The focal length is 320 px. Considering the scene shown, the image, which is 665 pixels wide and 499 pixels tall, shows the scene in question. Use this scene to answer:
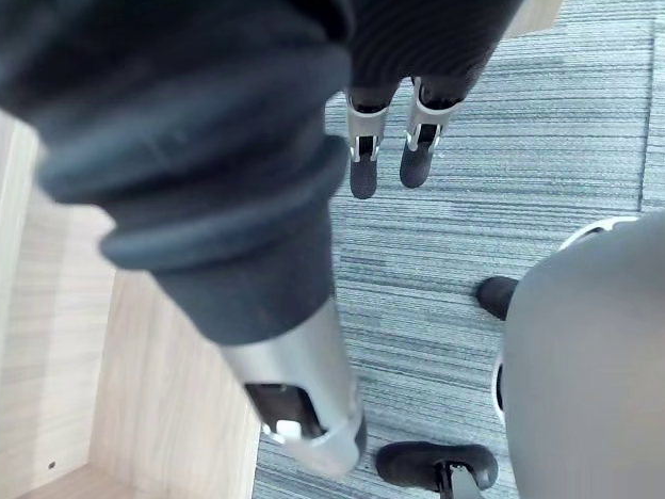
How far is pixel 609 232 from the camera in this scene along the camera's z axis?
125 millimetres

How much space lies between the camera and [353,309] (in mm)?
609

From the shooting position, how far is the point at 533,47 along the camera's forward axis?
22.81 inches

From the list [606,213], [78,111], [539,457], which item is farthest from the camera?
[606,213]

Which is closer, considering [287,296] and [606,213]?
[287,296]

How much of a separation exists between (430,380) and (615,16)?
2.222 ft

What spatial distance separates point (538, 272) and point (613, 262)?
0.095ft

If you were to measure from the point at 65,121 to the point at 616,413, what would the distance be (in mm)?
153

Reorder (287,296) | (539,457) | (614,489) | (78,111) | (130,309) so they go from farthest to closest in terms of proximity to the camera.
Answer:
(130,309), (539,457), (614,489), (287,296), (78,111)

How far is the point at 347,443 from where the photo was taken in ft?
0.28

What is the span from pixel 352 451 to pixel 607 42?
752 mm

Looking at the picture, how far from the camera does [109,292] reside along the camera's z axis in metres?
0.66

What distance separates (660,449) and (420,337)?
0.50m

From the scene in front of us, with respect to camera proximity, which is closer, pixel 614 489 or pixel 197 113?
pixel 197 113

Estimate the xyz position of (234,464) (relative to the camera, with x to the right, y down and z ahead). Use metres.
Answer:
(-0.177, 0.389, 0.562)

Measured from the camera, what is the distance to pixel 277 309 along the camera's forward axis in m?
0.07

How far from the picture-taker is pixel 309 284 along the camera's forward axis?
2.76 inches

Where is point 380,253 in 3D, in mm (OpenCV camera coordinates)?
(89, 7, 608)

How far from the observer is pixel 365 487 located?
564 mm

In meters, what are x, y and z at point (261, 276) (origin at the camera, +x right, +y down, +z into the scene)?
(-0.014, 0.005, 0.063)

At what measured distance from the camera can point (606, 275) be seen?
4.43 inches

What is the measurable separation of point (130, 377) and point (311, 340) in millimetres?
727

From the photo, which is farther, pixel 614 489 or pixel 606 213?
pixel 606 213
